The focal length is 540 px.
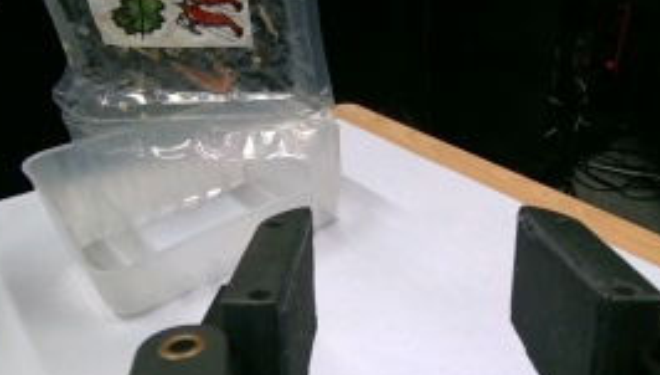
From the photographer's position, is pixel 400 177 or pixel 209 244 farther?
pixel 400 177

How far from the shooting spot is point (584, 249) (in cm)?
8.1

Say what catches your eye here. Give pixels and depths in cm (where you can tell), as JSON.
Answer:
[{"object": "printed snack bag", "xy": [174, 6], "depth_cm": 34.2}, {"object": "white worktop", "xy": [440, 324], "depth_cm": 38.0}, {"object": "clear plastic tray", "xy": [179, 204]}]

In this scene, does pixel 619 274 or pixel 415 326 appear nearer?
pixel 619 274

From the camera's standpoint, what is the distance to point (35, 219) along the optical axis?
53.6 cm

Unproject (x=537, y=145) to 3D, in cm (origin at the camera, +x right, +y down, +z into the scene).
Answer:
(69.0, -14.0, 175.6)

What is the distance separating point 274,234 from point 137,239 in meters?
0.429

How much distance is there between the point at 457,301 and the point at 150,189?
0.966ft

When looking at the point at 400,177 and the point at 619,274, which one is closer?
the point at 619,274

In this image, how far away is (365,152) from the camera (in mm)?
621

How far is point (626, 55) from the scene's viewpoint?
6.375 ft

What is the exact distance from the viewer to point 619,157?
200.1 centimetres

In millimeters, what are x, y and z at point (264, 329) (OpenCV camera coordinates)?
(-9, 19, 71)

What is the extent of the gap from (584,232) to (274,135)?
0.306 m

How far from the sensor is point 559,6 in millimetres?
1549

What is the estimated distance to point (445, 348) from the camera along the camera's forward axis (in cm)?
36.0

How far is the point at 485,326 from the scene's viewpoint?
1.231 ft

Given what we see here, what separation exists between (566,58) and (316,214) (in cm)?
160.8
